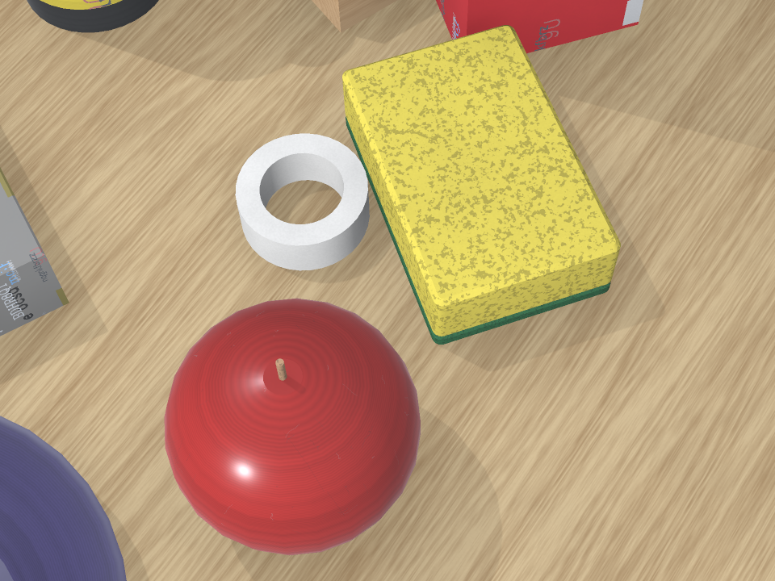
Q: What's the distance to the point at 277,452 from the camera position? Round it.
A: 39 centimetres
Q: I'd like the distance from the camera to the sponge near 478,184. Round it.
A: 48 centimetres
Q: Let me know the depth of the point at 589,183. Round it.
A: 48 centimetres
